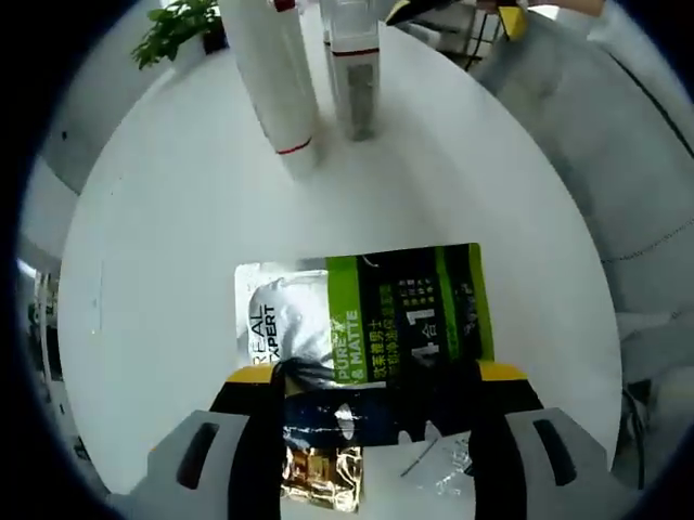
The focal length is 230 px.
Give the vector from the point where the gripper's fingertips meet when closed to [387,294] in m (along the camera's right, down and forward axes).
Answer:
(0.013, -0.035, 0.005)

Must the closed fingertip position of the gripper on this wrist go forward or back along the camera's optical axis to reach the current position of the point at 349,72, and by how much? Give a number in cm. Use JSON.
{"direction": "back", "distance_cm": 2.3}

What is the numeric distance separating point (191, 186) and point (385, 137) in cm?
19.2

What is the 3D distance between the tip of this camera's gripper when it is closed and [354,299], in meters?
0.03

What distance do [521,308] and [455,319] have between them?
0.168 feet

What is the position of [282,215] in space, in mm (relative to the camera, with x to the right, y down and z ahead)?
(-61, -36, 150)

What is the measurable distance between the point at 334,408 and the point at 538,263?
0.552 feet

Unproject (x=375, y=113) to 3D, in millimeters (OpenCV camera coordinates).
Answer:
(5, -115, 144)

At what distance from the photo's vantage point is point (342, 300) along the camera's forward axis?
0.423 ft

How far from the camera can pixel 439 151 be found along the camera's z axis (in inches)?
6.52

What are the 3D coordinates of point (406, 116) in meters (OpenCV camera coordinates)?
(0.035, -0.141, 0.180)

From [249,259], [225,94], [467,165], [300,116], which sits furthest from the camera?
[225,94]

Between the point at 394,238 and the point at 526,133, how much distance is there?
0.21 m

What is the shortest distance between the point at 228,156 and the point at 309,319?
0.18 metres

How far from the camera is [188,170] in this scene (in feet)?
0.57

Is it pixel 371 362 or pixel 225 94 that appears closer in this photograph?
pixel 371 362

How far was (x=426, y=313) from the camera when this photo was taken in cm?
12.6

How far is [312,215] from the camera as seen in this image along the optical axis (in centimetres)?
14.9

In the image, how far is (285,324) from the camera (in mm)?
127

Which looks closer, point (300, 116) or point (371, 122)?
point (300, 116)

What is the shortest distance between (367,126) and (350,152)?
2.5 centimetres

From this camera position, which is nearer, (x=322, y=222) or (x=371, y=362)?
(x=371, y=362)

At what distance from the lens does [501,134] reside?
6.88 inches

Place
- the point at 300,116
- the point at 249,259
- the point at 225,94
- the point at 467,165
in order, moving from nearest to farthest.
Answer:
the point at 300,116, the point at 249,259, the point at 467,165, the point at 225,94

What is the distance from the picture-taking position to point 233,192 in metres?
0.16

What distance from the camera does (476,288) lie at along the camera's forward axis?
0.13 meters

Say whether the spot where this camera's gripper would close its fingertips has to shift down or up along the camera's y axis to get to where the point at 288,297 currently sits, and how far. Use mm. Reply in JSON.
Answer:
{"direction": "up", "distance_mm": 32}
